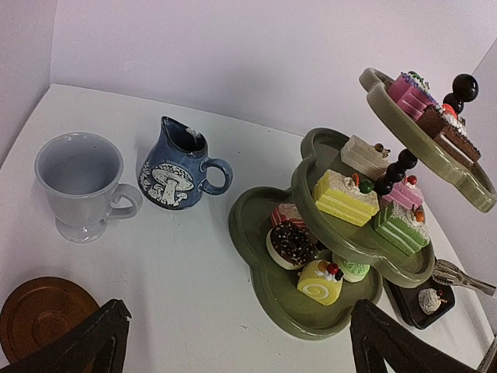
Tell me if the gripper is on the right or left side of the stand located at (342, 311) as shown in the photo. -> left
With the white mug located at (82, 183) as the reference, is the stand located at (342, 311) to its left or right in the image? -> right
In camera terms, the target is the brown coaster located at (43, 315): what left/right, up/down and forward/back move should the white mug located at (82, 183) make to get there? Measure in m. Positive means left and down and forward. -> (+0.011, +0.123, -0.078)
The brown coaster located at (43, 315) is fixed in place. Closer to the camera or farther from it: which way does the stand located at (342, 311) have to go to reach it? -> closer
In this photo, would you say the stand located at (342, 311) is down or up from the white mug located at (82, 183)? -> down
